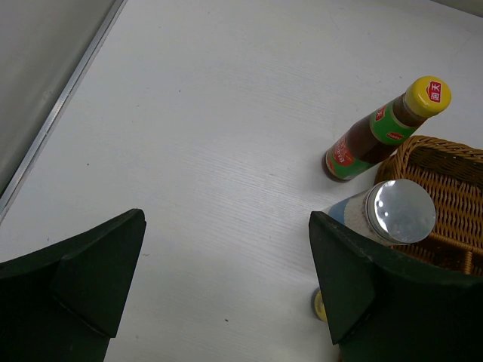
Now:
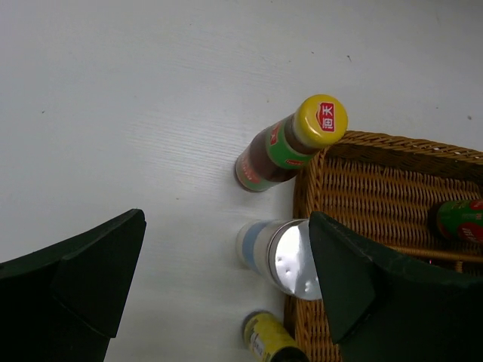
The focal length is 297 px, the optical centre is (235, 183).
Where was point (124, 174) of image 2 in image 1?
[232, 148]
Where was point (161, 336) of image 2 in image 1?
[241, 287]
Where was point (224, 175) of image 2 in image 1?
[313, 163]
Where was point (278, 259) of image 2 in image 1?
[377, 203]
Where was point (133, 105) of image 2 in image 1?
[247, 97]
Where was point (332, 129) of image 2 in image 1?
[438, 100]
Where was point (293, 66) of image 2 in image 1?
[383, 86]
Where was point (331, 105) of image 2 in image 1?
[439, 84]
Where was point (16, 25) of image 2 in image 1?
[172, 29]
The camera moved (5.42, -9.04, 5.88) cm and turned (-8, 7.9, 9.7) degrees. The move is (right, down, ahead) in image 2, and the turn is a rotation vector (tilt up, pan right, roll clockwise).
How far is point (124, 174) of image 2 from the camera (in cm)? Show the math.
Match in image 1: (232, 148)
Lens distortion: small
Corrected for the turn = (232, 148) rotated by (8, -7.9, -9.7) degrees = (180, 109)
Shift in y = 109 - 174 = -65 px
Pixels from centre = 109 - 183 = -74 px
Depth = (focal length * move down - pixels from centre * move ahead) / shift = (297 * (-9.04) - (-74) * 5.88) / (-65) = (-2684.88 - (-435.12)) / (-65) = -2249.76 / (-65) = 34.6 cm
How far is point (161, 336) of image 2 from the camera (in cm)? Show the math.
Match in image 1: (241, 287)
Lens distortion: small
Corrected for the turn = (241, 287) rotated by (8, -7.9, -9.7) degrees = (214, 244)
Shift in y = 244 - 336 = -92 px
Pixels from centre = 244 - 183 = 61 px
Depth = (focal length * move down - pixels from centre * move ahead) / shift = (297 * (-9.04) - 61 * 5.88) / (-92) = (-2684.88 - 358.68) / (-92) = -3043.56 / (-92) = 33.1 cm
